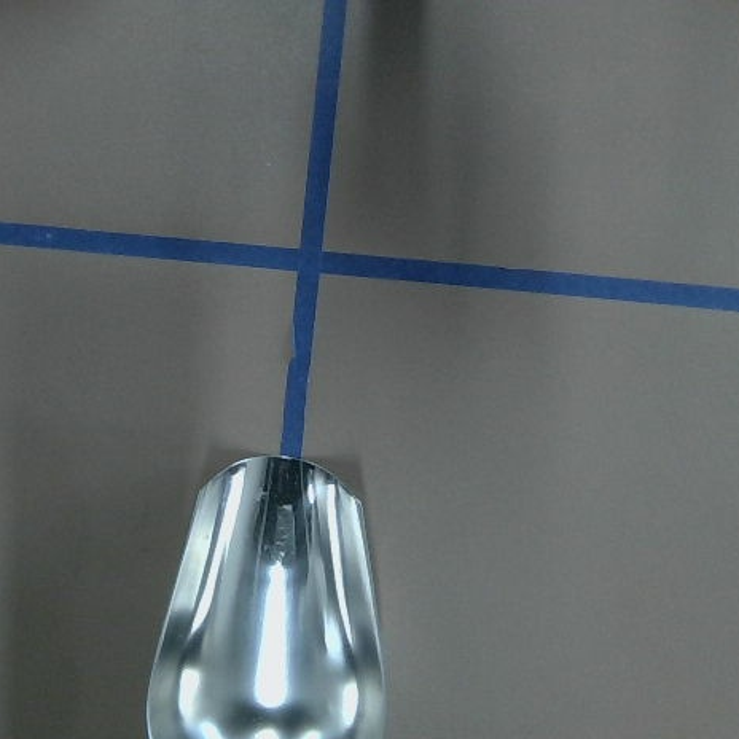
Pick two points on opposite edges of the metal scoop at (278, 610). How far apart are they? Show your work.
Physical size ≈ 9.0 cm
Edges: (169, 610), (375, 610)
Size in pixels = 375 - 169 = 206 px
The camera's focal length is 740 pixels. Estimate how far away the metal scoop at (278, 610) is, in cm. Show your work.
Distance from the camera = focal length * physical size / size in pixels = 740 * 9.0 / 206 = 32.3 cm
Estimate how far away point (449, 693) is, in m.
0.342
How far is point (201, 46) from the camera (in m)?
0.330
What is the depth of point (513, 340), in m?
0.334
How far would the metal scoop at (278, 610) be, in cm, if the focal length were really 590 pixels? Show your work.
Distance from the camera = focal length * physical size / size in pixels = 590 * 9.0 / 206 = 25.8 cm
